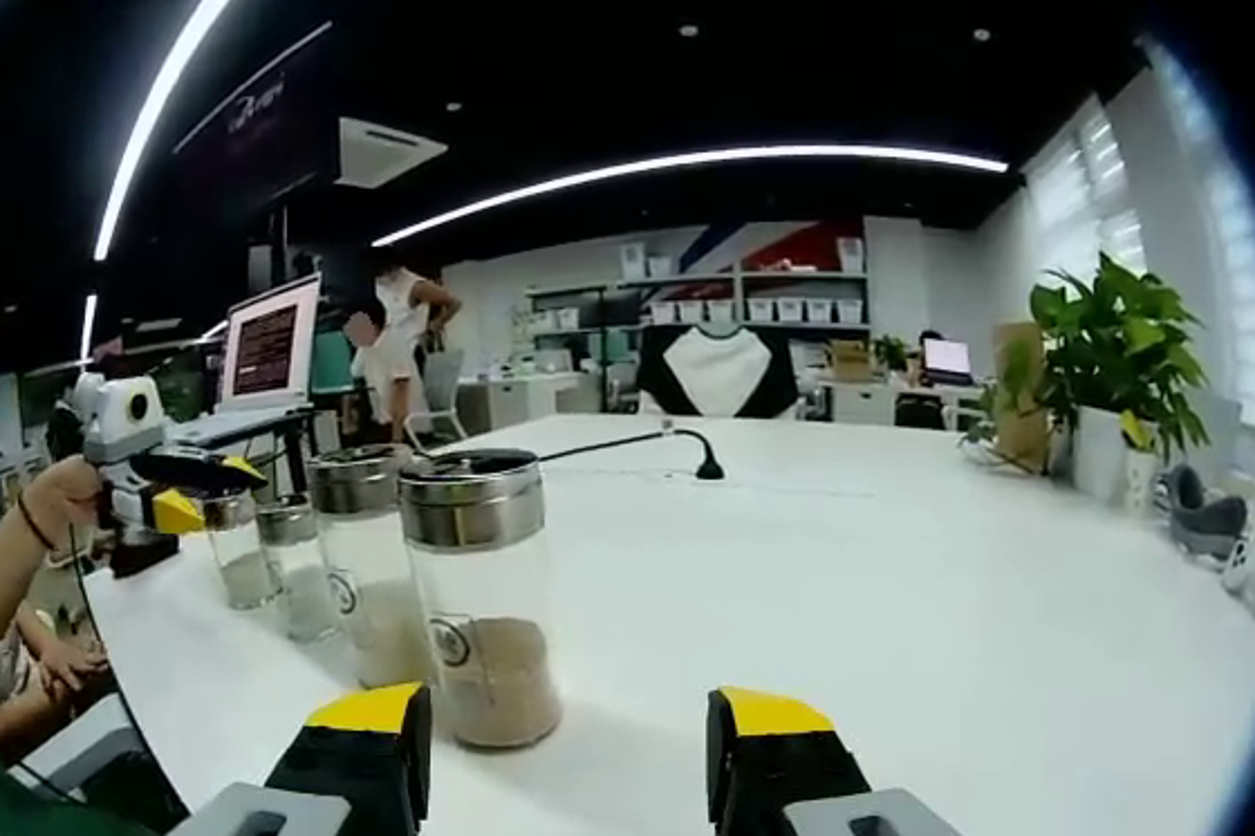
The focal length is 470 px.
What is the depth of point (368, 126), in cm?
204.3
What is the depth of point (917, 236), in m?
3.433
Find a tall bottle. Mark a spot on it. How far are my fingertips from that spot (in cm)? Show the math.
Where the fingertips would meet: at (607, 673), depth ≈ 12.8 cm
Tall bottle: at (478, 592), depth ≈ 15.5 cm
Ahead = object depth - fingertip depth = 15.5 - 12.8 = 2.7 cm
Right of the fingertips ≈ -4.2 cm
Down from the fingertips ≈ -1.7 cm
Straight-line distance = √(ahead² + right² + down²) = √(2.7² + (-4.2)² + (-1.7)²) = 5.3 cm
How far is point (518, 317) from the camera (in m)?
5.620
